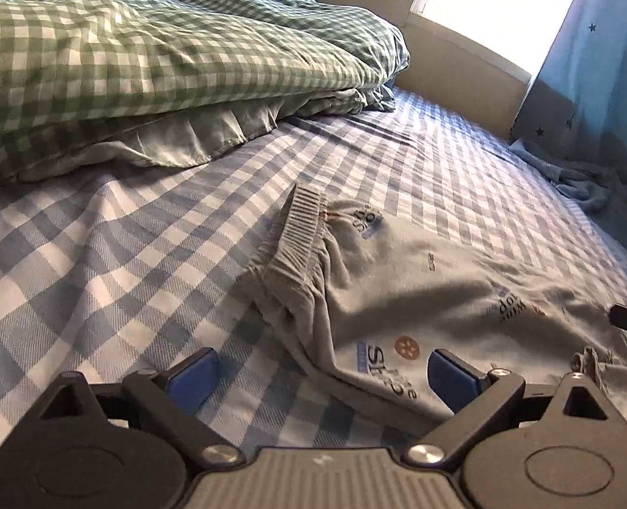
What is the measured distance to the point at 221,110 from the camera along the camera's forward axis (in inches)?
12.97

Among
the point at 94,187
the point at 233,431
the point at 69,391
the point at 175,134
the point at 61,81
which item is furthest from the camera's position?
the point at 175,134

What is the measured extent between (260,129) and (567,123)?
125.7 centimetres

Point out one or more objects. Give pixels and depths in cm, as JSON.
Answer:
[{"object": "green checked duvet", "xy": [141, 54], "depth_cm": 22.6}, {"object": "blue checked bed sheet", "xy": [84, 271], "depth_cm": 16.0}]

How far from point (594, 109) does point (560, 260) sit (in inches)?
40.04

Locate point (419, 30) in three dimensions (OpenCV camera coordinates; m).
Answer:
(0.362, -0.786, 1.001)

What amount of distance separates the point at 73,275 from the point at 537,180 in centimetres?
102.0

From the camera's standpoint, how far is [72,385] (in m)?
0.07

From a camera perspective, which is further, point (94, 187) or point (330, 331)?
point (94, 187)

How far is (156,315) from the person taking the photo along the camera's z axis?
16.8cm

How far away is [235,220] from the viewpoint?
246mm

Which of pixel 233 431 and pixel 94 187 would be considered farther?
pixel 94 187

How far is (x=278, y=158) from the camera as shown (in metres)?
0.35

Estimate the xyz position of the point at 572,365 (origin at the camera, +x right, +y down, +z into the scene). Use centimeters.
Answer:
(22.1, 9.3, 22.8)

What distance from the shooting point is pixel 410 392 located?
163 millimetres

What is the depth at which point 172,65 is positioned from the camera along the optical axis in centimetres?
25.1

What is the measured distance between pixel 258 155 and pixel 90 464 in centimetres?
32.0

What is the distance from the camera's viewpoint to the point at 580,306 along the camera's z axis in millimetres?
282
